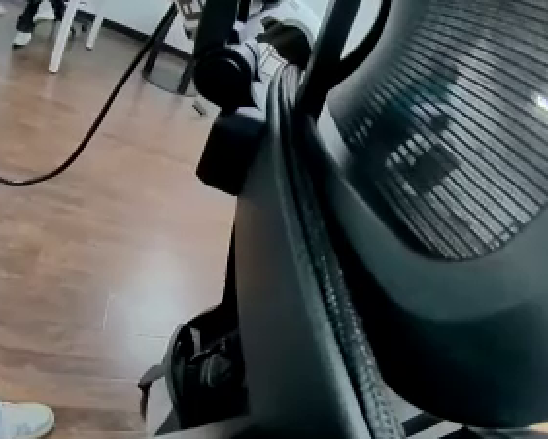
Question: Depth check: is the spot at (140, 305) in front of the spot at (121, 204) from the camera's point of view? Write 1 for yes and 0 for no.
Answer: 1

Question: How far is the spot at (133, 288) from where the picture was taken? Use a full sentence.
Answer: From the look of it, the spot at (133, 288) is 1.20 m from the camera.

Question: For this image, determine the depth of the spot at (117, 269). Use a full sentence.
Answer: The estimated depth of the spot at (117, 269) from the camera is 1.23 m.

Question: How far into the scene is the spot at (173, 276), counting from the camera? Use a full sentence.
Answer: The picture puts the spot at (173, 276) at a depth of 1.34 m.

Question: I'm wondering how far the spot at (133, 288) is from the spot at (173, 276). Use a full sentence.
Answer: The vector from the spot at (173, 276) to the spot at (133, 288) has a length of 0.19 m.

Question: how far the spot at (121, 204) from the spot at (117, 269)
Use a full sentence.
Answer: The real-world distance between the spot at (121, 204) and the spot at (117, 269) is approximately 0.39 m.

